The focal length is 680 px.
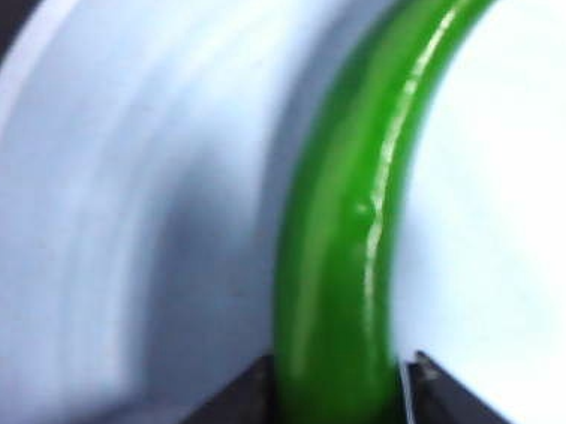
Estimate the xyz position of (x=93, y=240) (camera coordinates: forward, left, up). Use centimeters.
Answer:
(13.2, 3.5, -0.5)

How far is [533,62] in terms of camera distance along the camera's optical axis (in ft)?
0.570

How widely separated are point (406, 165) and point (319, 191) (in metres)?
0.019

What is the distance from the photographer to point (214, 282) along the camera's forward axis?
0.146 metres

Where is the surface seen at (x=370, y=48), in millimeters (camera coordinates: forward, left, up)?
(137, -18, 33)

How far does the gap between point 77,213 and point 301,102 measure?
5.2 centimetres

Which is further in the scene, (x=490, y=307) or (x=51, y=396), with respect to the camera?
(x=490, y=307)

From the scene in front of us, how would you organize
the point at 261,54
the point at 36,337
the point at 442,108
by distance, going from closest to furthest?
1. the point at 36,337
2. the point at 261,54
3. the point at 442,108

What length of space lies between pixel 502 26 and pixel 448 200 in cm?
4.6

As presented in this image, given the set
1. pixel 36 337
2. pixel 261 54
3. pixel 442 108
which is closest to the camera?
pixel 36 337

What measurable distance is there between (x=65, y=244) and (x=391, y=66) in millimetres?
70

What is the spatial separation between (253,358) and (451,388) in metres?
0.045

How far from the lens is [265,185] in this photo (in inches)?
5.84

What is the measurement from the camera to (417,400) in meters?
0.127

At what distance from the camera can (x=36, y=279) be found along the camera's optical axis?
0.124 meters

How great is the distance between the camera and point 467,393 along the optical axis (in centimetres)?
11.7

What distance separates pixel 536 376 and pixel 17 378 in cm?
12.4

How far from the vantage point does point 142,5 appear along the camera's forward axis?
12.8 cm

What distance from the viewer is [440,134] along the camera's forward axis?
16.8 cm

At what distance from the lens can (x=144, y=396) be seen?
0.136 meters

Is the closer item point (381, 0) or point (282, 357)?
point (282, 357)

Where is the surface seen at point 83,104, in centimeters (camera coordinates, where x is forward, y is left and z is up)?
(12.7, 3.5, 1.9)
